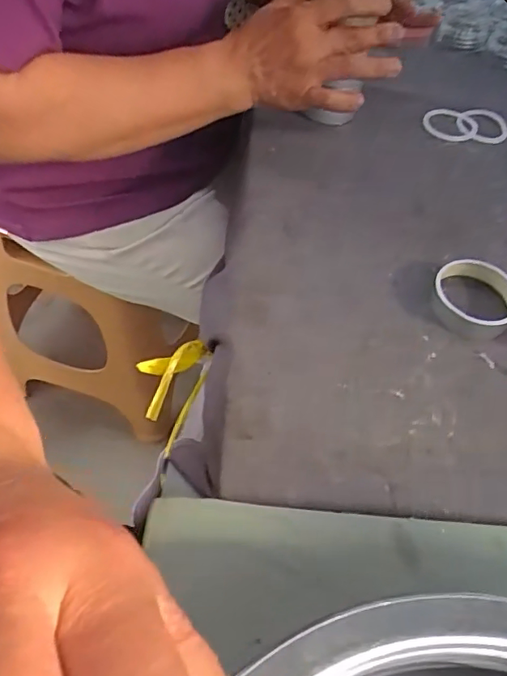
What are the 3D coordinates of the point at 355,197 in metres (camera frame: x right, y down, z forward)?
(0.089, -0.122, 0.474)

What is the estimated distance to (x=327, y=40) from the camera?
17.65 inches

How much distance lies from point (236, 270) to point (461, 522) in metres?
0.239

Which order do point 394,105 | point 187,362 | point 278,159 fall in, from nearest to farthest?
point 187,362 < point 278,159 < point 394,105

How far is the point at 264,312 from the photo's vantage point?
39.7cm

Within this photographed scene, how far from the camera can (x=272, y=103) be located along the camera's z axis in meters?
0.471

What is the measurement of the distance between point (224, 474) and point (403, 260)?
22.4 cm

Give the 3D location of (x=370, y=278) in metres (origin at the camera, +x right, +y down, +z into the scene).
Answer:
(0.092, -0.047, 0.424)

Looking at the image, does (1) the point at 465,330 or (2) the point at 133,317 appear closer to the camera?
(1) the point at 465,330

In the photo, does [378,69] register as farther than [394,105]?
No

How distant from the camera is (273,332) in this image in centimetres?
38.7

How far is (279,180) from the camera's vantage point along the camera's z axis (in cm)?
47.4

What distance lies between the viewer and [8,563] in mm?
110

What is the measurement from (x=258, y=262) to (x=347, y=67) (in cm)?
18.1

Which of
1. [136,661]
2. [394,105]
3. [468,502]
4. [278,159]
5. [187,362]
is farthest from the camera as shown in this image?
[394,105]

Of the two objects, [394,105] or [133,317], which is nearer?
[394,105]

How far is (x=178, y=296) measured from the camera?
0.653 m

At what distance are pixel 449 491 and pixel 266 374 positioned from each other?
0.441ft

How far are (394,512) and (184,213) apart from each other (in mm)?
415

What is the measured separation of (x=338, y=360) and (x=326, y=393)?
2.9 centimetres

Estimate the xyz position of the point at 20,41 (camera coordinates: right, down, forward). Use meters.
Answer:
(-0.179, -0.228, 0.422)

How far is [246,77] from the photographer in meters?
0.457

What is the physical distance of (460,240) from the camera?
440 millimetres
